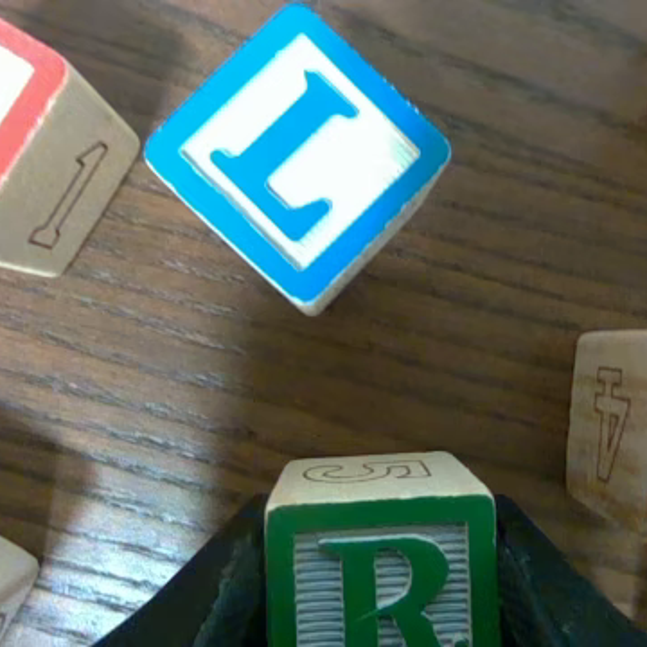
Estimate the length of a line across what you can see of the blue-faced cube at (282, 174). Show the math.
Actual size ≈ 2.9 cm
Endpoints: (223, 237), (378, 76)
Apparent size = √((378 − 223)² + (237 − 76)²) = 223 px
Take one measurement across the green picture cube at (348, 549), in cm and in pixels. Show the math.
Actual size ≈ 3.0 cm
Endpoints: (266, 549), (495, 549)
Apparent size = 495 − 266 = 229 px
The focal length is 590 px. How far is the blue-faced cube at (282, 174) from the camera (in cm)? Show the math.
Distance = focal length × actual size ÷ apparent size = 590 × 2.9 ÷ 223 = 7.7 cm
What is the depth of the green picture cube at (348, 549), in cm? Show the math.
Distance = focal length × actual size ÷ apparent size = 590 × 3.0 ÷ 229 = 7.7 cm
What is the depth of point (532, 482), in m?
0.11
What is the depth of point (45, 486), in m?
0.10
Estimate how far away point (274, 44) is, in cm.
7.6
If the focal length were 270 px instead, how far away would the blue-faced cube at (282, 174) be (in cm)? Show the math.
Distance = focal length × actual size ÷ apparent size = 270 × 2.9 ÷ 223 = 3.5 cm
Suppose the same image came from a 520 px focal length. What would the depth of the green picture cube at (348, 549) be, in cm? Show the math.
Distance = focal length × actual size ÷ apparent size = 520 × 3.0 ÷ 229 = 6.8 cm
